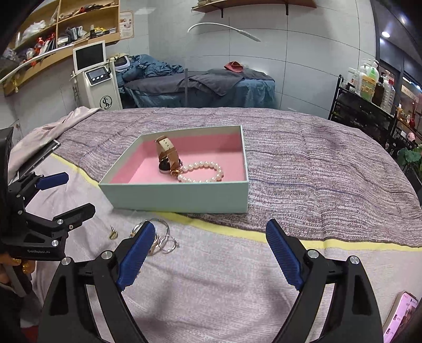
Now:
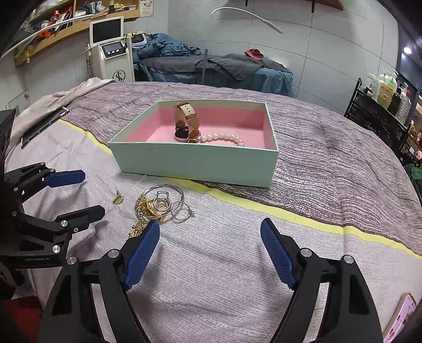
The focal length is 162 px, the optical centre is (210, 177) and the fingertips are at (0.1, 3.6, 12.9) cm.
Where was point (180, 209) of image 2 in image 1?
[167, 241]
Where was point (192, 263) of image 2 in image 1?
[180, 287]
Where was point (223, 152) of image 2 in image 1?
[200, 188]
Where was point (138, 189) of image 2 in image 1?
[130, 224]
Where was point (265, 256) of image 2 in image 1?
[244, 277]
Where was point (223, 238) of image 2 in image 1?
[205, 264]
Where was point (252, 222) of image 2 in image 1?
[231, 248]
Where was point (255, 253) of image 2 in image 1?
[235, 275]
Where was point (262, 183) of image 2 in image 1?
[239, 209]
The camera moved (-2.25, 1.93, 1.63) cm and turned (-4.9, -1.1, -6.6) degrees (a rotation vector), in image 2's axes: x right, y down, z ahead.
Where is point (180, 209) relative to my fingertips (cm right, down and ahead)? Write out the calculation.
Same point in image 1: (167, 241)
Lens distortion: too large to triangulate
Estimated depth: about 15.8 cm
Right of the camera = (x - centre x) * depth / focal length = (180 - 210) * 15.8 / 162 = -2.9 cm
Down from the camera = (y - centre y) * depth / focal length = (209 - 177) * 15.8 / 162 = 3.1 cm
Offset = (right, down, depth) - fingertips = (-2.9, 3.1, 15.8) - (0.1, 3.6, 12.9) = (-3.0, -0.5, 2.9) cm
Between the fingers? no
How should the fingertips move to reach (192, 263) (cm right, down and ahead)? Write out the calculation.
Same point in image 1: (180, 287)
Lens distortion: too large to triangulate
Estimated depth: about 11.7 cm
Right of the camera: about -1.5 cm
Down from the camera: about 6.9 cm
Offset = (right, down, depth) - fingertips = (-1.5, 6.9, 11.7) - (0.1, 3.6, 12.9) = (-1.6, 3.3, -1.2) cm
Between the fingers? no
